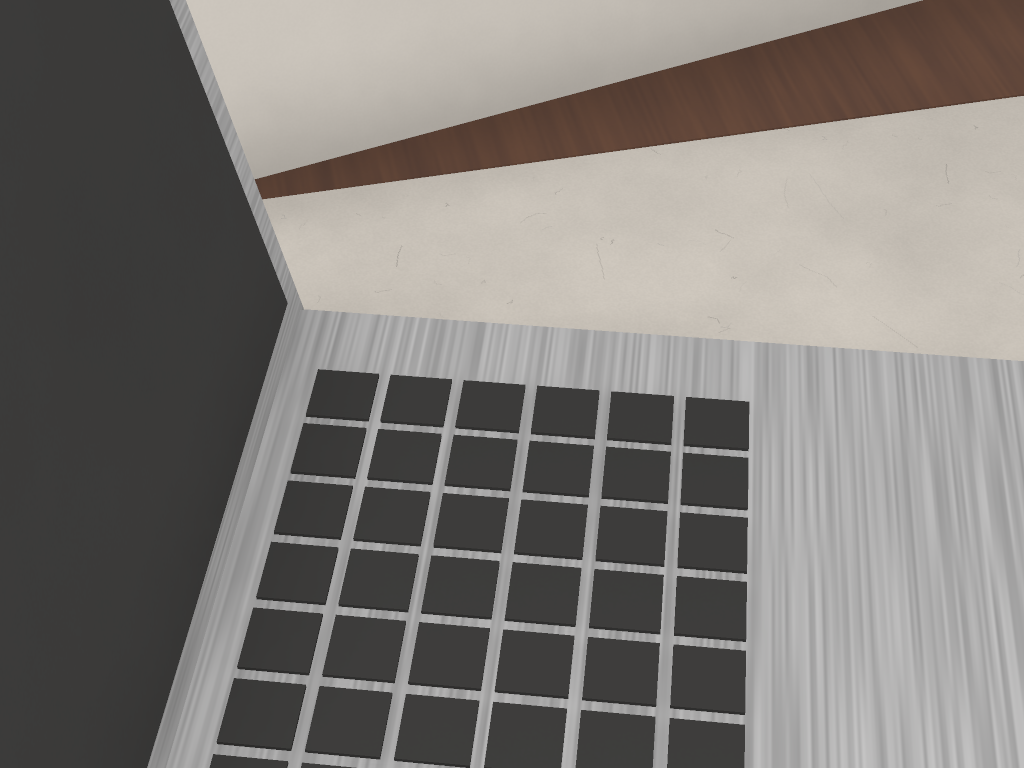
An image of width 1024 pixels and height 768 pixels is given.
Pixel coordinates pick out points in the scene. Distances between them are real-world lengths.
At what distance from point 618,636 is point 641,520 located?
33mm

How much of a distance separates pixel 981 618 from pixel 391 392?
153mm

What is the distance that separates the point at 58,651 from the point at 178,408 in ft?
0.239

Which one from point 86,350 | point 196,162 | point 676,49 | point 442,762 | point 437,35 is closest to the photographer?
point 86,350

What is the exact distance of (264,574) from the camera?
1.223 feet

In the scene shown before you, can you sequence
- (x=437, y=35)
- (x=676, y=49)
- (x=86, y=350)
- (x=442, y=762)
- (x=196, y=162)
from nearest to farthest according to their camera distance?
(x=86, y=350), (x=442, y=762), (x=196, y=162), (x=437, y=35), (x=676, y=49)

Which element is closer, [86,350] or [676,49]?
[86,350]

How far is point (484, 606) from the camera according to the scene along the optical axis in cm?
36.6

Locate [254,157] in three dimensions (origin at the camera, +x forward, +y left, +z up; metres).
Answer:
(0.487, 0.078, 0.068)

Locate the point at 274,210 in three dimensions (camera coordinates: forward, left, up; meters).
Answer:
(0.483, 0.071, 0.052)

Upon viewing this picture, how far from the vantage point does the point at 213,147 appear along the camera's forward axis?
38.1 centimetres

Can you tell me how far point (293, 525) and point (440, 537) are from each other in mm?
35

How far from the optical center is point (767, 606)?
367 millimetres

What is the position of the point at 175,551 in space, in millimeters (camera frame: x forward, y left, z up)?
(348, 72, -36)

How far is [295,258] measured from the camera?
0.468 metres

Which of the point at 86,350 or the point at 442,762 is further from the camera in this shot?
the point at 442,762

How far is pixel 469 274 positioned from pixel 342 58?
7.6 centimetres

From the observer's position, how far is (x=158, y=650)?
0.337m

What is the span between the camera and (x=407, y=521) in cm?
38.3

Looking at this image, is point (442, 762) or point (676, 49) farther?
point (676, 49)

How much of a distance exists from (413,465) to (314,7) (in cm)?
14.6

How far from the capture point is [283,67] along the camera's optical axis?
1.540 ft

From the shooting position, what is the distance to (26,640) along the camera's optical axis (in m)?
0.285
